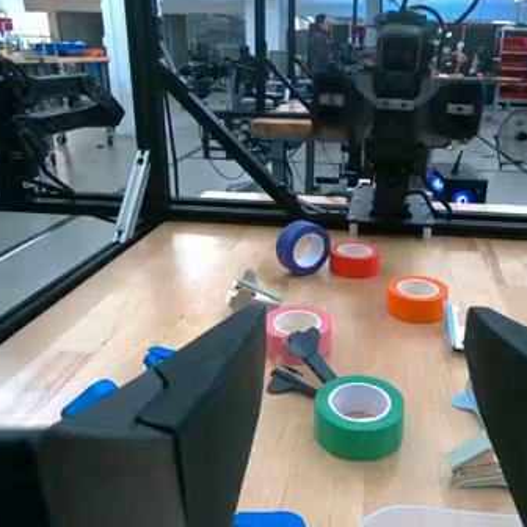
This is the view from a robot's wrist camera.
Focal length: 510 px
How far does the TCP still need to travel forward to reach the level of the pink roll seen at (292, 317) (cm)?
31.3 cm.
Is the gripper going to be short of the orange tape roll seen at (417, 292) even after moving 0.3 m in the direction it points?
Yes.
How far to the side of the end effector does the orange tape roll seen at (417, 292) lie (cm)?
Right: 8.3 cm.
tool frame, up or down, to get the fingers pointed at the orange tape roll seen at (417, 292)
Down.
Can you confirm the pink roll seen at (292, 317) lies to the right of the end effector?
No.
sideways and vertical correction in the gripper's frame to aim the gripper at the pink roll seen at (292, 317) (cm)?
Left: 4.1 cm, then down: 16.7 cm.
